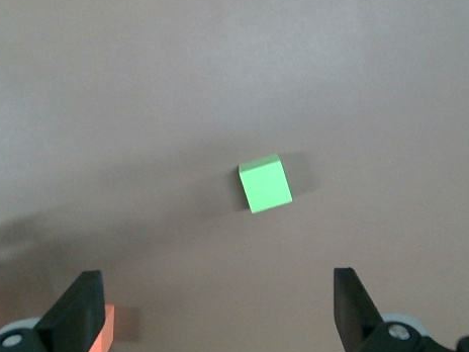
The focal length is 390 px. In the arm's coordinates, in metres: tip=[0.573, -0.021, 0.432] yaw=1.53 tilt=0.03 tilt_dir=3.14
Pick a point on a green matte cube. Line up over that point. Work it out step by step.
Green matte cube: at (262, 176)
Going straight down, the gripper lands at: (236, 145)
Offset right in the image: about 0.036 m
Offset up in the image: about -0.037 m
Image right, in the arm's axes = (cos(yaw), sin(yaw)) = (cos(1.53), sin(1.53)) = (0.041, 0.999)
Image up, in the arm's axes = (-sin(yaw), cos(yaw)) = (-0.999, 0.041)
Move = offset right * image right + offset up * image up = 0.036 * (0.041, 0.999) + (-0.037) * (-0.999, 0.041) = (0.038, 0.034) m
New position = tip + move = (0.573, -0.021) + (0.038, 0.034) = (0.611, 0.013) m
Distance to move = sqrt(0.038^2 + 0.034^2) = 0.051 m
Lined up to begin with (within 0.02 m)? 0.051 >= 0.02, so no
